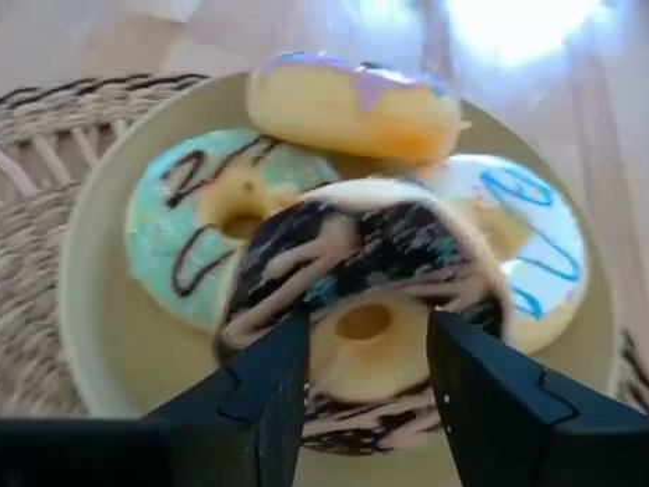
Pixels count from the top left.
**How far away does the pale-green plate at (103,349) sit from the point where this was shot, in inches? No need to be exact.**
Approx. 6 inches.

**Sideways distance, fingertips to the pale-green plate at (103,349), in inches? No need to be exact.**
3 inches to the left.

**In the gripper's camera frame: up or down to point at the chocolate donut at (363,286)?**
Up.

**Tell me the distance from the viewpoint to the chocolate donut at (363,286). Use inches. No need to be exact.**
Approx. 4 inches.

